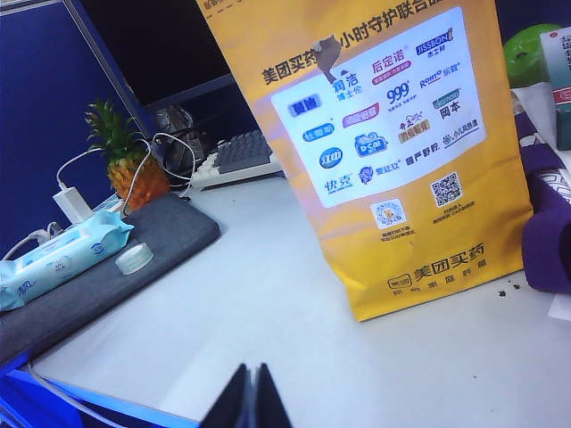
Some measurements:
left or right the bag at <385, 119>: right
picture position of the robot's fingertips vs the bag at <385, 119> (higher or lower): lower
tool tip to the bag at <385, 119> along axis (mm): 175
